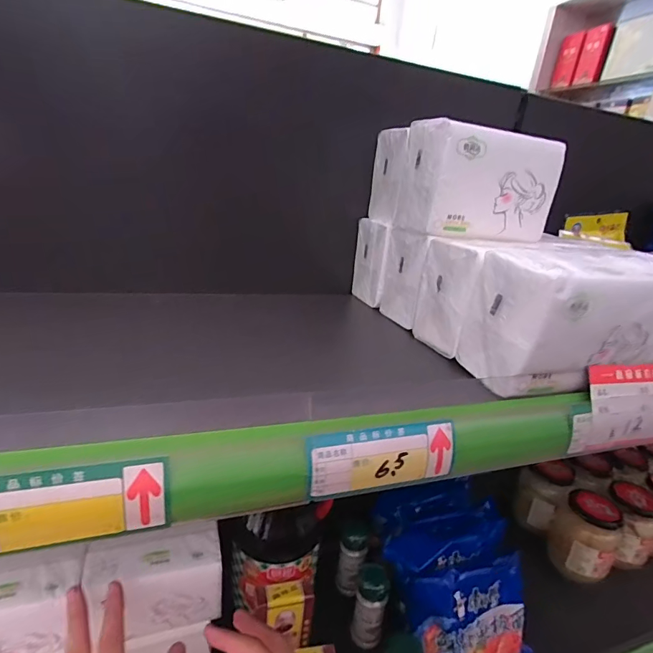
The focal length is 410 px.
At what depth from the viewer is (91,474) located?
0.176 metres

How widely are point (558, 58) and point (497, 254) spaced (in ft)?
8.883

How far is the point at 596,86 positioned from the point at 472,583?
2582 mm

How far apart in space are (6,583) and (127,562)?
0.094m

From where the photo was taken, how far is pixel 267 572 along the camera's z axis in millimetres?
443

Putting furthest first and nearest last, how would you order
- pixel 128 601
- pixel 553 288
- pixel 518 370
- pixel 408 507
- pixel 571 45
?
pixel 571 45
pixel 408 507
pixel 128 601
pixel 518 370
pixel 553 288

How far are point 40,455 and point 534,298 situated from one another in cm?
26.3

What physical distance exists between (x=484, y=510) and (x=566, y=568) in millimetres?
158

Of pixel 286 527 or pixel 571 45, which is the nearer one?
pixel 286 527

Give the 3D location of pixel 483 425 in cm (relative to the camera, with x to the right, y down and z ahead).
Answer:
(9.8, 6.1, 25.4)

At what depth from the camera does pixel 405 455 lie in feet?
0.752

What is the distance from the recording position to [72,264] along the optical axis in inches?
20.10

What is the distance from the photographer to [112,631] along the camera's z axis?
309mm

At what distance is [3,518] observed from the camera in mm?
166

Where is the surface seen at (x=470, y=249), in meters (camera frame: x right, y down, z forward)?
(0.105, -0.057, 0.298)

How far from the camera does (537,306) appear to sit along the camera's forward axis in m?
0.242

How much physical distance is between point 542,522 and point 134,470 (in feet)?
2.252

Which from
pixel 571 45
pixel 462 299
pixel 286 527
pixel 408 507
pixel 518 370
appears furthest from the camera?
pixel 571 45

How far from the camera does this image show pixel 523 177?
339mm

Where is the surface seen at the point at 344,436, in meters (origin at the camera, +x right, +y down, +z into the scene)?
(0.010, 0.059, 0.218)

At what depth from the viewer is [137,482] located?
18.2 cm

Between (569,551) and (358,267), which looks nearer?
(358,267)

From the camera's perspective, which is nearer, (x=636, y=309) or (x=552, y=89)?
(x=636, y=309)
